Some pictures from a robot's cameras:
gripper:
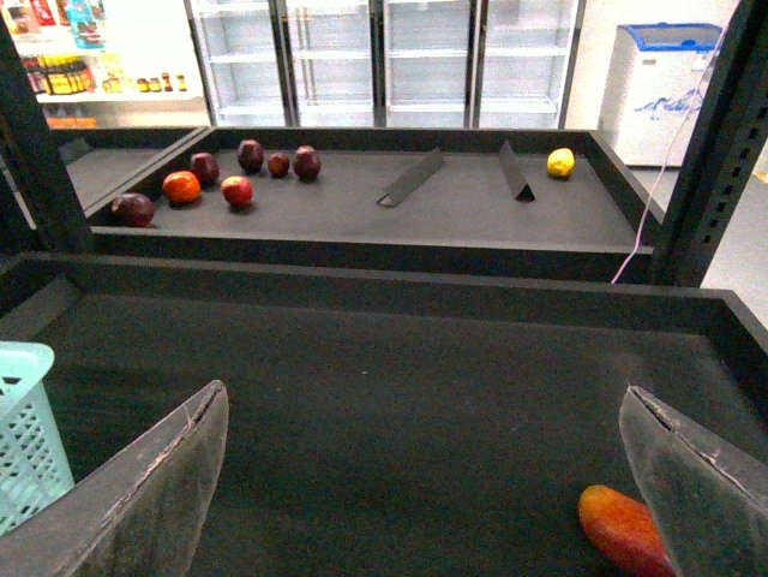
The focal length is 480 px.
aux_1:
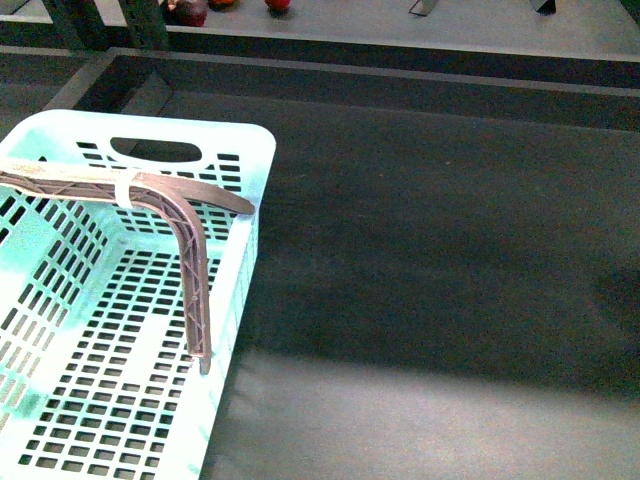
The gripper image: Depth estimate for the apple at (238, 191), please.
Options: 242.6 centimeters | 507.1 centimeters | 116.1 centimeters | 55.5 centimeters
116.1 centimeters
